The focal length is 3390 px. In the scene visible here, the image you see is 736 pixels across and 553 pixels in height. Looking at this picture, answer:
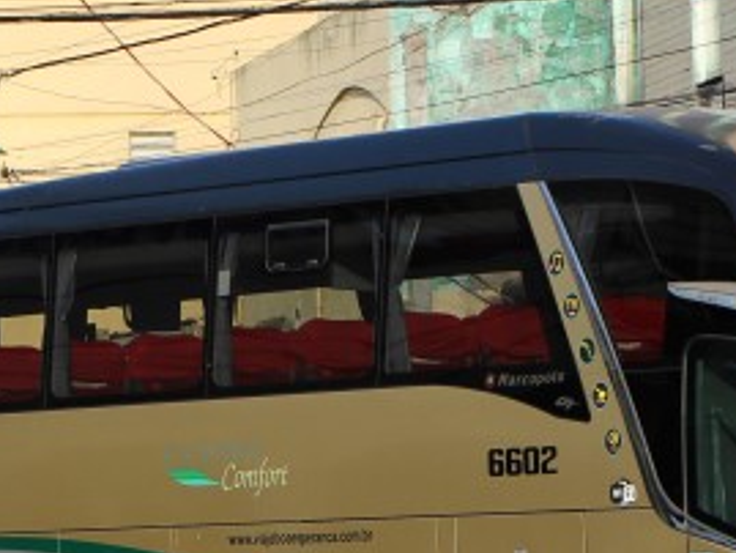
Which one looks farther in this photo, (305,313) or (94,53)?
(94,53)

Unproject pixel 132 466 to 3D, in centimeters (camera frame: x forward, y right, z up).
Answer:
(2081, -145, -117)

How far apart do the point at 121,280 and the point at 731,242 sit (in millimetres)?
4802

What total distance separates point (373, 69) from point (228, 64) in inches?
442

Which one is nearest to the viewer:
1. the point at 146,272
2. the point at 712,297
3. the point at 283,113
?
the point at 712,297

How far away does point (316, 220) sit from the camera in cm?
1972

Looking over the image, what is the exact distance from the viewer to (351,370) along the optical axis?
19.4 m

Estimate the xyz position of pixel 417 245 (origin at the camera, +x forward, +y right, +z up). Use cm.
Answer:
(1906, 28, 18)

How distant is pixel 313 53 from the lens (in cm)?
4450

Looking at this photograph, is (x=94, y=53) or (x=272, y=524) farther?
(x=94, y=53)

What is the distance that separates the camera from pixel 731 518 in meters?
17.6

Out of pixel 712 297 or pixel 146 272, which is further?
pixel 146 272

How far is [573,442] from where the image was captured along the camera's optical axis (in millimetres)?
18244

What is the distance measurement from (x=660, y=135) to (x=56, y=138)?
3527 cm

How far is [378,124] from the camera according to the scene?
41937mm

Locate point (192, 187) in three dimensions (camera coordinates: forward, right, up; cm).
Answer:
(2053, -106, 54)

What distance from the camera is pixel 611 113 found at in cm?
1848

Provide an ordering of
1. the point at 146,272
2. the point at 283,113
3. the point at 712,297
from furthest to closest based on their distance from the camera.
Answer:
the point at 283,113, the point at 146,272, the point at 712,297

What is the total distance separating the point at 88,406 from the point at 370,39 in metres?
21.6

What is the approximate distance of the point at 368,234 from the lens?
63.5ft

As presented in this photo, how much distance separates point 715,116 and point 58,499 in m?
5.35

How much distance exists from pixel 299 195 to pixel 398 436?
1.64 m

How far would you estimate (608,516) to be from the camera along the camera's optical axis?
59.4ft
